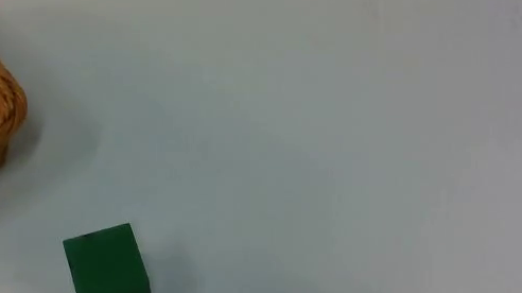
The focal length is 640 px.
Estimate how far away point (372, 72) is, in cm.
59.3
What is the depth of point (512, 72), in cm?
59.3
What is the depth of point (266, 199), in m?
0.521
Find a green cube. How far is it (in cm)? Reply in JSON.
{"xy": [103, 258], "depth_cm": 43.5}
